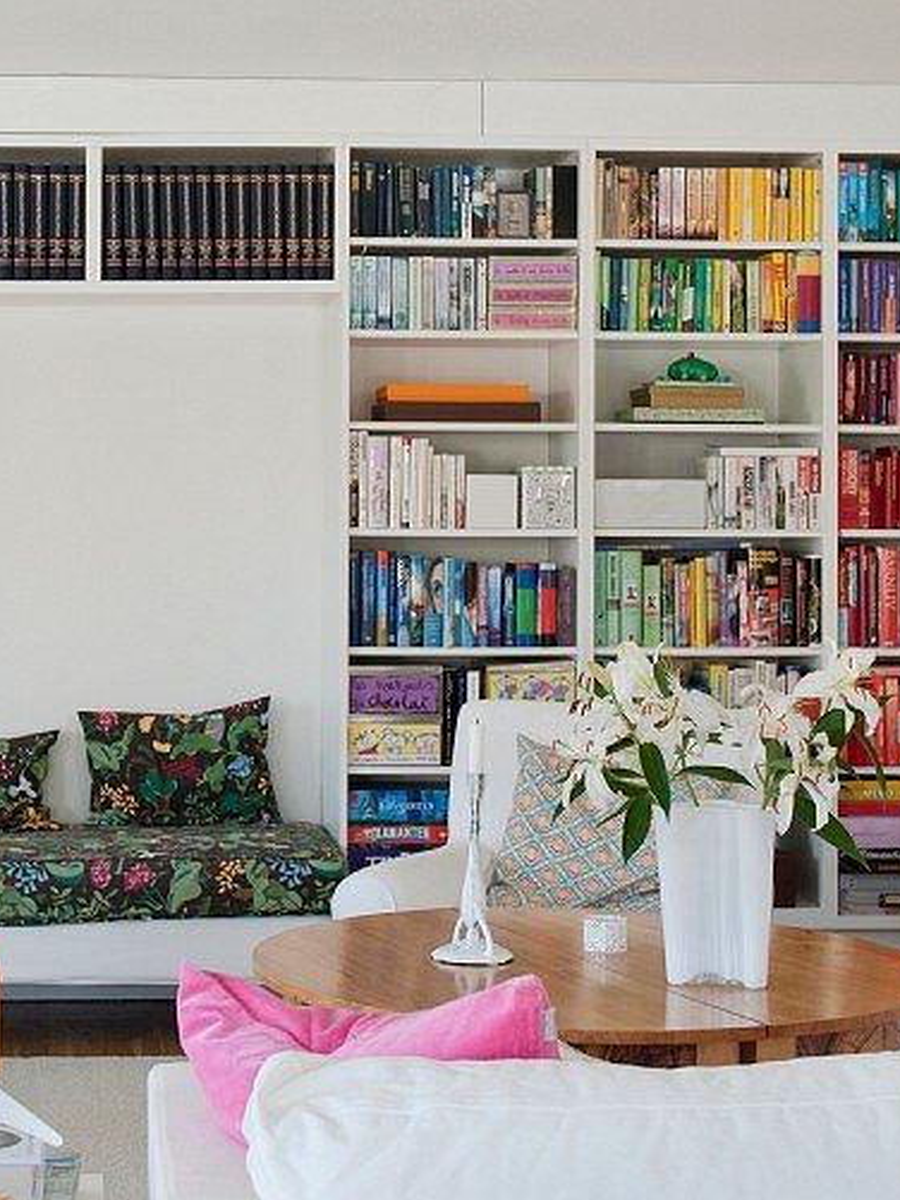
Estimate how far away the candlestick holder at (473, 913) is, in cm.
377.0
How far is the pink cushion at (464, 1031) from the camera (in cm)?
210.9
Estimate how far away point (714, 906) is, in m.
3.596
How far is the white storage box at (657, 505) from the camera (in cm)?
605.5
